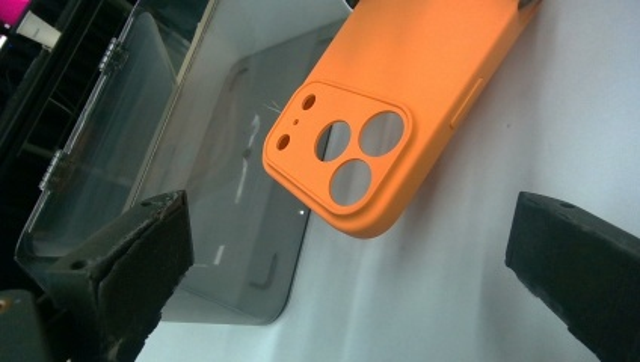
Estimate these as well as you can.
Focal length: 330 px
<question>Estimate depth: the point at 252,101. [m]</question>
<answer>0.292 meters or so.</answer>
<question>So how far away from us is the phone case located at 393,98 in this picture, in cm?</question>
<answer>I'd estimate 11.6 centimeters.</answer>
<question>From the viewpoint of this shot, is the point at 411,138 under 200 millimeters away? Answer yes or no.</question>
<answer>Yes</answer>
